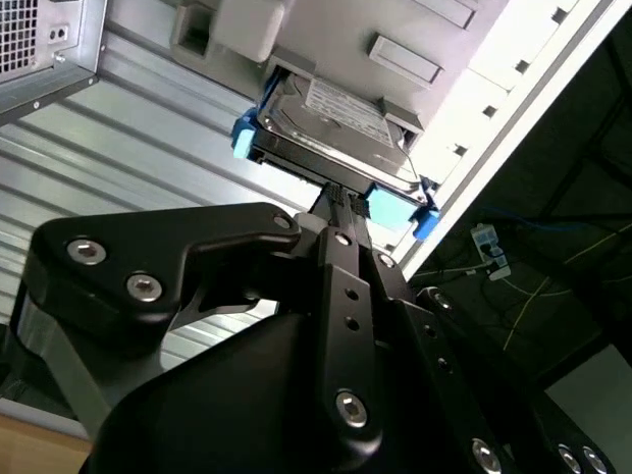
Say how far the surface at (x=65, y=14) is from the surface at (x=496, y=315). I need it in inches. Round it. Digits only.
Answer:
62
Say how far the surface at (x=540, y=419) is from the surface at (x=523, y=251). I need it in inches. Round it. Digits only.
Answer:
56
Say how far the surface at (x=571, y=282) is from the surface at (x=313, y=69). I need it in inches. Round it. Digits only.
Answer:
55
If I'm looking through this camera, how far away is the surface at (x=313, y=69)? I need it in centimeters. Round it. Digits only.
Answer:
30
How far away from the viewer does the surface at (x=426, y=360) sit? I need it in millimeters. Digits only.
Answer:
84
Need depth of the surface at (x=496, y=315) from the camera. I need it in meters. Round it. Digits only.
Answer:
1.53
